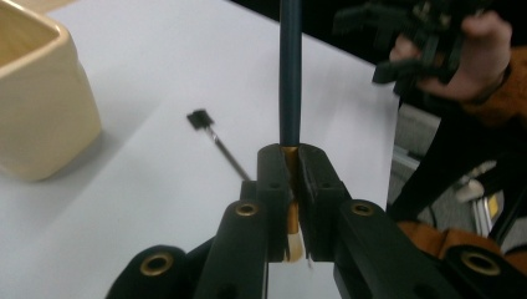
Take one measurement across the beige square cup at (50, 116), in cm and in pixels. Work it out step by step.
True size: about 12.3 cm
Opposite edges: (50, 19), (50, 175)
Size in the image = 175 - 19 = 156 px
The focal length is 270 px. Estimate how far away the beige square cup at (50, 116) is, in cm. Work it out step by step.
Distance = focal length * true size / size in the image = 270 * 12.3 / 156 = 21.3 cm
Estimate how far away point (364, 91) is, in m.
0.43
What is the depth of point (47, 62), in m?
0.18
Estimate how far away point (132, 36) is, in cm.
37.0
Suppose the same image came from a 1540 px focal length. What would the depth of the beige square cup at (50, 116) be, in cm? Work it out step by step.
Distance = focal length * true size / size in the image = 1540 * 12.3 / 156 = 121.4 cm
